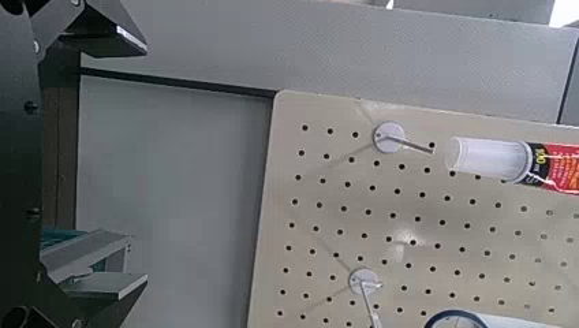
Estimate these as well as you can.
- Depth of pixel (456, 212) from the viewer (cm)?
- 34.0 cm
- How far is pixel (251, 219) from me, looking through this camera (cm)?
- 38.5 cm
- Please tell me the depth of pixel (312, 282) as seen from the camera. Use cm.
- 36.2 cm
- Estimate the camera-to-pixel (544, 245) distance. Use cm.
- 33.9 cm
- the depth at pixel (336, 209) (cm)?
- 34.9 cm
